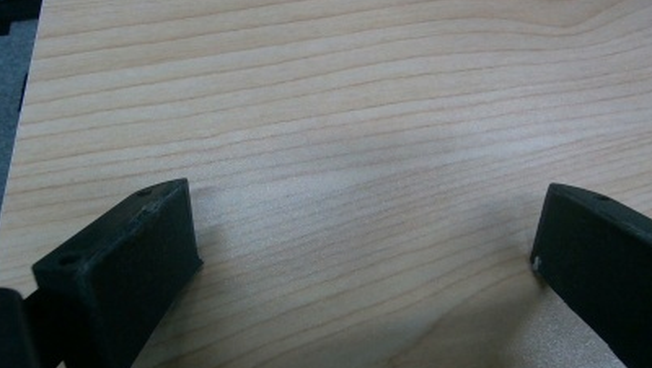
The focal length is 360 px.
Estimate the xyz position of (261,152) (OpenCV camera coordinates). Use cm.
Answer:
(-2.0, -1.0, 11.2)

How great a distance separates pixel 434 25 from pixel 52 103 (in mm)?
140

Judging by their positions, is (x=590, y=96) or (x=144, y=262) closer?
(x=144, y=262)

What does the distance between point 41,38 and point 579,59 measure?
0.200 m

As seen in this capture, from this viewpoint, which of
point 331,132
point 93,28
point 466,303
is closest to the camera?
point 466,303

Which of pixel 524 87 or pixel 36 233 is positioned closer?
pixel 36 233

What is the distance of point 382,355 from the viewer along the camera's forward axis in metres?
0.087

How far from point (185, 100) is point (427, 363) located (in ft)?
0.358

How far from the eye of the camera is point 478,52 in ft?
0.424

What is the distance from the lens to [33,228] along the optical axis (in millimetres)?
102

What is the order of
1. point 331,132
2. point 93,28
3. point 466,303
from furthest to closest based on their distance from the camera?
1. point 93,28
2. point 331,132
3. point 466,303

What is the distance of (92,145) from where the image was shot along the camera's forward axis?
0.374 ft

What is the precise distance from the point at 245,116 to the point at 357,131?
3.8 centimetres

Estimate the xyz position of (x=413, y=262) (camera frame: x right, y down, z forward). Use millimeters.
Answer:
(24, 22, 97)

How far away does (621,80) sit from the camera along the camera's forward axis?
12.3cm

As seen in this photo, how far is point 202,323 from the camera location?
91 millimetres

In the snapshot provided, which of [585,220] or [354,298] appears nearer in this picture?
[585,220]

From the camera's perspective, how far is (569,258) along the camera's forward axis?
0.075m

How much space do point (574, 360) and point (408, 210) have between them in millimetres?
55

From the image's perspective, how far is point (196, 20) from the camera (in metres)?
0.137

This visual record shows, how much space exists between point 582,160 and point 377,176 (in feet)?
0.216

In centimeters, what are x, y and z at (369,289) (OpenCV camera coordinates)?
(1.2, 2.8, 9.4)

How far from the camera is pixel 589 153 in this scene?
0.111 m
